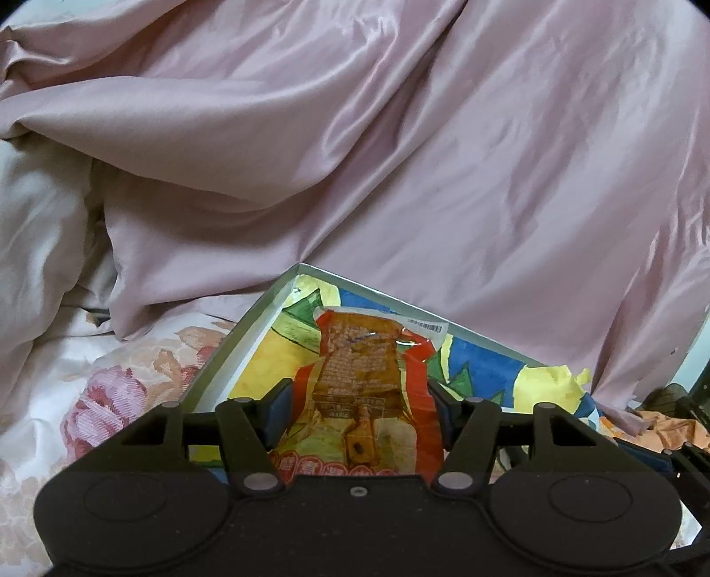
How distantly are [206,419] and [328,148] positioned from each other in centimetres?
23.9

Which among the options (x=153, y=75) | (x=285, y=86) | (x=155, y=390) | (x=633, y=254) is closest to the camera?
(x=155, y=390)

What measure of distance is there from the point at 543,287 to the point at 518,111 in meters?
0.254

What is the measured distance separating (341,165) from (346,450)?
0.878 feet

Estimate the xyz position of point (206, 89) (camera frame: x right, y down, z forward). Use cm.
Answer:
(-9.5, -13.6, 15.9)

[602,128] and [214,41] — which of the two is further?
[602,128]

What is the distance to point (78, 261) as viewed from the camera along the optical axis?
0.187 metres

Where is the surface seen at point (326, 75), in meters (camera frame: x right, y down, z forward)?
(-0.024, -0.178, 0.211)

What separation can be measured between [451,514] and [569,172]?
17.75 inches

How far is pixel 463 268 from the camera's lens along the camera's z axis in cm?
42.4

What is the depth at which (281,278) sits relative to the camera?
27.6 centimetres

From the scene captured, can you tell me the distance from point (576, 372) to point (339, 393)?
0.602 m

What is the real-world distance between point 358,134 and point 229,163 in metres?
0.123

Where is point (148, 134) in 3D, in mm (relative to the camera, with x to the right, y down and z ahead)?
(-120, -98, 143)

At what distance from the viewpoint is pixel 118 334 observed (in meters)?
0.232

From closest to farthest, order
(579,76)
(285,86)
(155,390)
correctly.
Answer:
(155,390)
(285,86)
(579,76)

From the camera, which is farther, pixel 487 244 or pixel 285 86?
pixel 487 244

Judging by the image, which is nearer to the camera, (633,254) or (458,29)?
(458,29)

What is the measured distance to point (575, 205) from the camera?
360 mm

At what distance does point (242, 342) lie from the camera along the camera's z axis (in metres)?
0.209

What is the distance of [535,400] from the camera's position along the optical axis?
32.1 cm

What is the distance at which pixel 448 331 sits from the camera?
1.102 ft

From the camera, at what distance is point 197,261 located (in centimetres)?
26.6
